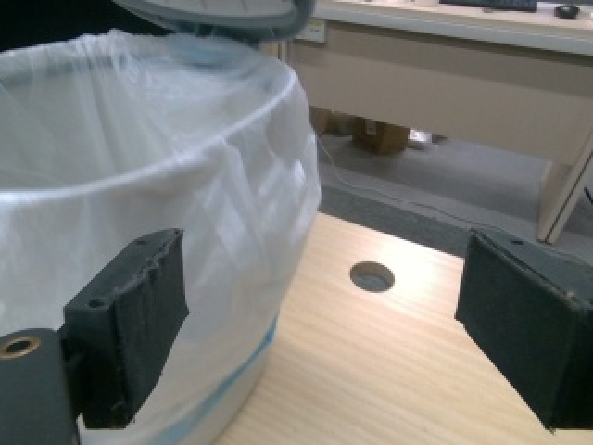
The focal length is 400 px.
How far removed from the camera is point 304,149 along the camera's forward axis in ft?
0.753

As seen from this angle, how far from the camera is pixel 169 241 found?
0.088 m

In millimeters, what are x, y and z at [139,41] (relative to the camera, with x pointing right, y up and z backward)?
(-116, 134, -295)

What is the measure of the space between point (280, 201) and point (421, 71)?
1.417m

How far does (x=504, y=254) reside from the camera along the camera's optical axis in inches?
3.16

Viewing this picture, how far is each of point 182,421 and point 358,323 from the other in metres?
0.209

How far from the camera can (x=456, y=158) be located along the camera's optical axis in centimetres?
206.9

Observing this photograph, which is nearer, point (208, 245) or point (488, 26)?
point (208, 245)

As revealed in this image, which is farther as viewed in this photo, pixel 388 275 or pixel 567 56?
pixel 567 56

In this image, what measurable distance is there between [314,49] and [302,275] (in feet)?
4.426

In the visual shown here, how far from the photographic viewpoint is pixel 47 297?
0.136m

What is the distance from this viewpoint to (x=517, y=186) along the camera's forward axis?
187.4 centimetres

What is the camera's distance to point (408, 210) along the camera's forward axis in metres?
1.684

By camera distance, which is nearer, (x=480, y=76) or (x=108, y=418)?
(x=108, y=418)

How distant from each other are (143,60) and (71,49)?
0.158 feet

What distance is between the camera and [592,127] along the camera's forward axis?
1292mm

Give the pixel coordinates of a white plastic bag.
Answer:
[78,186]

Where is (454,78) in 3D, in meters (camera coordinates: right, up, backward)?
(0.544, 0.494, -1.395)
